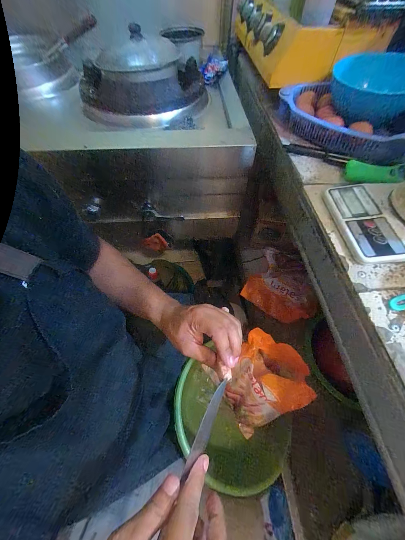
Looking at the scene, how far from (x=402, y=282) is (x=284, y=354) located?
0.30 metres

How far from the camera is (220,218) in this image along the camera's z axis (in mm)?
657

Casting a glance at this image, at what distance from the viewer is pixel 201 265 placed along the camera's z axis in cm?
83.5

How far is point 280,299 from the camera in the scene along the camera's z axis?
0.64m

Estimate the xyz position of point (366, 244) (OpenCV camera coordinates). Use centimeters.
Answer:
(22.8, -3.5, 29.4)

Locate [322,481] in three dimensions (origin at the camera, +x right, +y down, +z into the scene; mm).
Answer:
(265, 464, 465)

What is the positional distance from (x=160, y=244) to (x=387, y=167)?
0.58 m

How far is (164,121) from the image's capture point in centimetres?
56.5

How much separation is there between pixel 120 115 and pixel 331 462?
979mm

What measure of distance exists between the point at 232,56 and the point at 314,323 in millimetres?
920

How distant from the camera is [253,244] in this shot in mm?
743

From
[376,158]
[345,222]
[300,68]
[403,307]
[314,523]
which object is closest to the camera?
[403,307]

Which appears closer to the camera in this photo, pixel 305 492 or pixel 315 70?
pixel 305 492

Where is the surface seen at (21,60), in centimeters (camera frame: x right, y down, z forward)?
(-54.1, -62.7, 63.1)

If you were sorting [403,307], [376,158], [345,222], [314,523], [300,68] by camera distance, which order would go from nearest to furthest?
[403,307]
[345,222]
[376,158]
[314,523]
[300,68]

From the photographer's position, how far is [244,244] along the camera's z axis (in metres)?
0.75

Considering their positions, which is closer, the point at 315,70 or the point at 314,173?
the point at 314,173

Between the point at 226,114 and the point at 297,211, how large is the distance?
40.1 centimetres

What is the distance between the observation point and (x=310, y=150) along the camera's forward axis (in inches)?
16.92

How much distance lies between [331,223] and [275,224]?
0.34 metres

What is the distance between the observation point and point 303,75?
0.59 meters

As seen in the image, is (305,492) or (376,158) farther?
(305,492)

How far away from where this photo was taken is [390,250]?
0.28 m
